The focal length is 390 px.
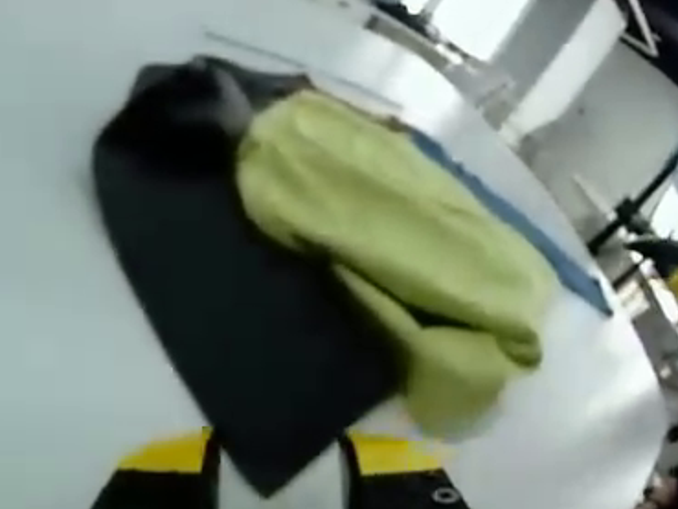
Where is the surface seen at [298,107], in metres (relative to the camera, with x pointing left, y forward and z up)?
(0.030, 0.307, 0.122)

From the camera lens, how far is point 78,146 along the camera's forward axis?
162 mm

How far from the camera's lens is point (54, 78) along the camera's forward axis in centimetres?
18.7

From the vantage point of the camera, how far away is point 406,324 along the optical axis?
0.572 feet

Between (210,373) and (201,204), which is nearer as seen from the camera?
(210,373)

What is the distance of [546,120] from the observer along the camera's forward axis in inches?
151.78

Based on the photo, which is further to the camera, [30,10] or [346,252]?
[30,10]

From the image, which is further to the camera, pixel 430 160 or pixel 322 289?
pixel 430 160

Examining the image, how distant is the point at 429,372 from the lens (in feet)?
0.543

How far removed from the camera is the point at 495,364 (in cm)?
16.8

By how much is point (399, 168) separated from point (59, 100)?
0.265 meters

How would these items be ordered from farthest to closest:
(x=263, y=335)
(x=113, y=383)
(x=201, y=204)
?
1. (x=201, y=204)
2. (x=263, y=335)
3. (x=113, y=383)

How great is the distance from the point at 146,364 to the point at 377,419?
0.097 metres

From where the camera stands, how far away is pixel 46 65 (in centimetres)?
19.1

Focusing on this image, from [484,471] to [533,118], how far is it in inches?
177.28

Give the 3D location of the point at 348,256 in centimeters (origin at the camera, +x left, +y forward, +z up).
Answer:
(-0.4, 18.6, -0.1)

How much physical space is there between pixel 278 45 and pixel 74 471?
1.586 ft

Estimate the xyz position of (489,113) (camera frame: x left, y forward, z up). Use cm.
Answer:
(-117.4, 268.5, 106.4)

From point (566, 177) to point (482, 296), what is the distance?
4.671 m

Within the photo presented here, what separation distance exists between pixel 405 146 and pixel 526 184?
0.416m

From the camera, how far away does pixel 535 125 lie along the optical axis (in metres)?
3.863

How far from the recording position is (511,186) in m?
0.573

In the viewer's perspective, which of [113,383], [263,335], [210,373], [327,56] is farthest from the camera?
[327,56]
